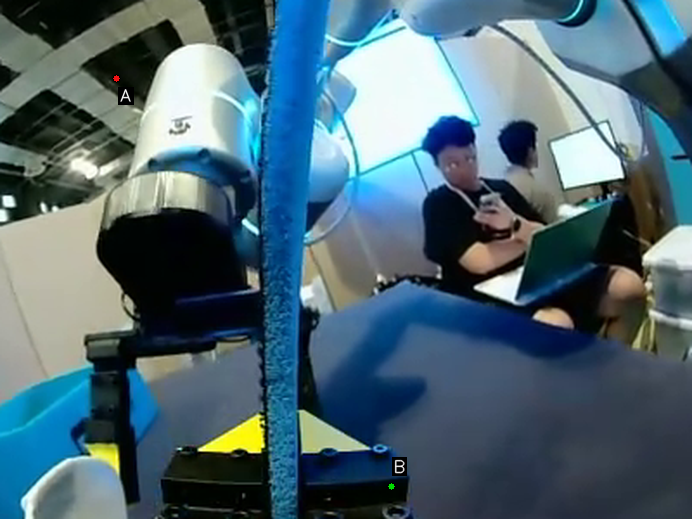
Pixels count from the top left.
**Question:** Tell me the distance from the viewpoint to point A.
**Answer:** 14.0 feet

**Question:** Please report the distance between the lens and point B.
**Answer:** 0.2 feet

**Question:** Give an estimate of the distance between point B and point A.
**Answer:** 19.9 feet

